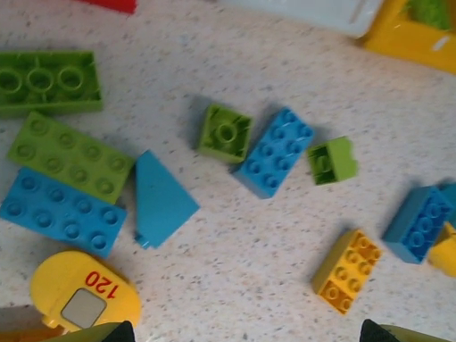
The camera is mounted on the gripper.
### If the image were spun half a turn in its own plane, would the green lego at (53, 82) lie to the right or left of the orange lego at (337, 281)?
right

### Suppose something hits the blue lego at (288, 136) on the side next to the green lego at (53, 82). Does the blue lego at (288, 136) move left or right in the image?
right

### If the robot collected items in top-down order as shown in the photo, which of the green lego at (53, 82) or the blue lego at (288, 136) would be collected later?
the blue lego

